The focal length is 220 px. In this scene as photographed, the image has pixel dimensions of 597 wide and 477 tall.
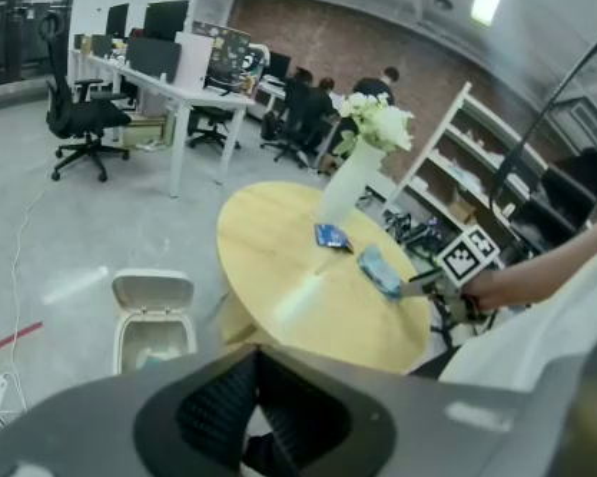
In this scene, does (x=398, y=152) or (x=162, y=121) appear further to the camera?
(x=398, y=152)

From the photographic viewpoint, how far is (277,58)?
9.688ft

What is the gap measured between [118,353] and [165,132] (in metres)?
2.187

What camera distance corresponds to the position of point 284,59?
117.06 inches

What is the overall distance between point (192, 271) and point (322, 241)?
0.865 m

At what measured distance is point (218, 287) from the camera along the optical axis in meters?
1.100

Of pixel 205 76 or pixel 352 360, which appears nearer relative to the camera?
pixel 352 360

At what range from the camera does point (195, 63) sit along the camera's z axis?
913 millimetres

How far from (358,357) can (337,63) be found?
13.560ft

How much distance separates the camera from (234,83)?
3.860 feet

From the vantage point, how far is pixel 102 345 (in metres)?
0.599

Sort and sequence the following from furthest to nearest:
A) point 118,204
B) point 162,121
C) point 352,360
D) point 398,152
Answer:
point 398,152 → point 162,121 → point 118,204 → point 352,360

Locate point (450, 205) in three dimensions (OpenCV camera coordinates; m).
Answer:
(2.137, -0.446, 2.810)

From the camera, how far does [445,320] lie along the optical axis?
6.017ft

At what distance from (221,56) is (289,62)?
8.963ft

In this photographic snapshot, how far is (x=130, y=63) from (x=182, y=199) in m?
1.175

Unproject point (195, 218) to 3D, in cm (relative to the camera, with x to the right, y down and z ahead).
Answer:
(-71.0, -14.3, 137.3)

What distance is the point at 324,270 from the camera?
0.469 m

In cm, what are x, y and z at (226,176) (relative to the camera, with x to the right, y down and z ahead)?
(-67.6, -60.3, 194.7)

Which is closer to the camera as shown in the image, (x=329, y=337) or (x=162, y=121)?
(x=329, y=337)

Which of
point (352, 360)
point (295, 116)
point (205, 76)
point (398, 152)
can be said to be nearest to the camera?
point (352, 360)

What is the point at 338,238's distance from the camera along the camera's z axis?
1.766 ft

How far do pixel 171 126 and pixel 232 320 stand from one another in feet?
6.849
